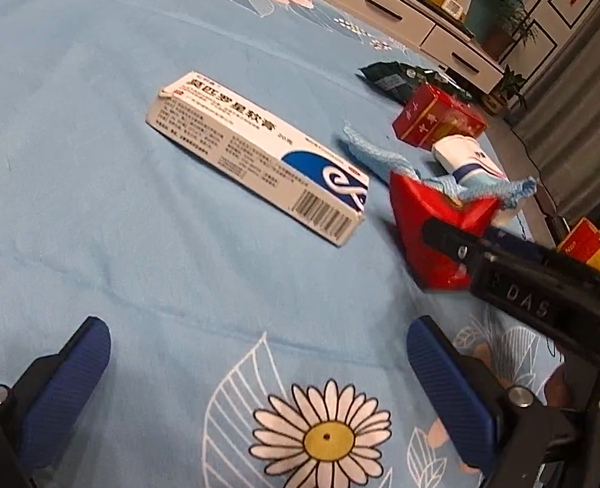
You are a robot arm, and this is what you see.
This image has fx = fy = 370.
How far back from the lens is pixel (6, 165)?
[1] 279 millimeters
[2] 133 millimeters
2
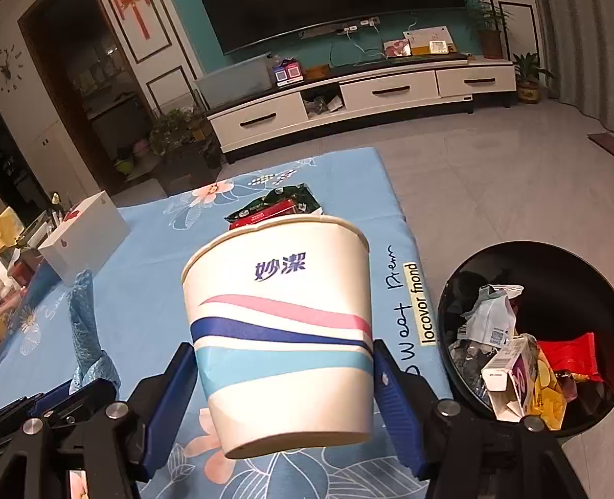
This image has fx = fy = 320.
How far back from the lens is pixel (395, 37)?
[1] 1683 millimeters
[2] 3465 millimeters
1
